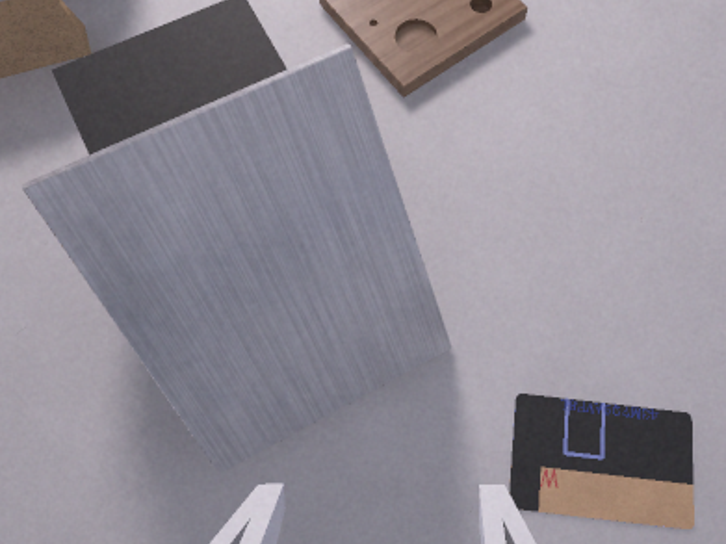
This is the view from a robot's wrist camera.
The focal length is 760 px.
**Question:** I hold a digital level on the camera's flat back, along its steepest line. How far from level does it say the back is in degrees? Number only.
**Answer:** 21

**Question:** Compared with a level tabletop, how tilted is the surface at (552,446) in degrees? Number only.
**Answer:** 0

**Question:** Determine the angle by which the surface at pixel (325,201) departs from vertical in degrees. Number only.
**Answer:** 34

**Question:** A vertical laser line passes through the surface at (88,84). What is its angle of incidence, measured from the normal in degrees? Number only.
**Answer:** 0

